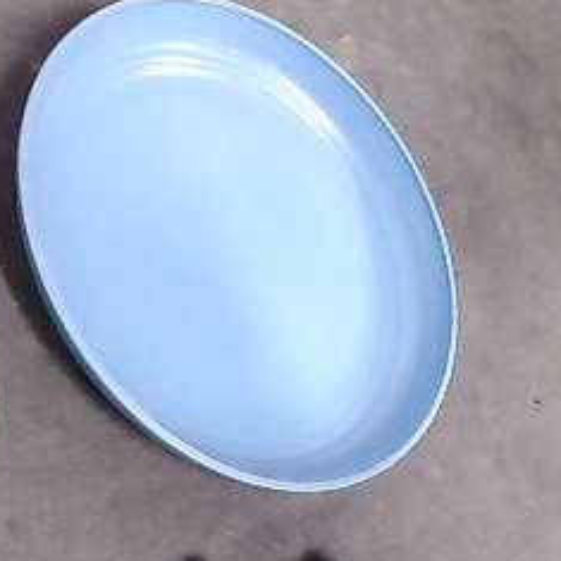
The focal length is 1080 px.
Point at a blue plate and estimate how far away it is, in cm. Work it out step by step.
Pixel: (235, 239)
Edge pixels: (116, 5), (354, 481)
Size in the image = sqrt((354 - 116)^2 + (481 - 5)^2) = 532 px
Physical size ≈ 19.5 cm
Depth = focal length * physical size / size in the image = 1080 * 19.5 / 532 = 39.6 cm
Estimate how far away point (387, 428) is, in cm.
41.9
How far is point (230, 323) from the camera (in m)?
0.406
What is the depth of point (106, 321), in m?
0.370
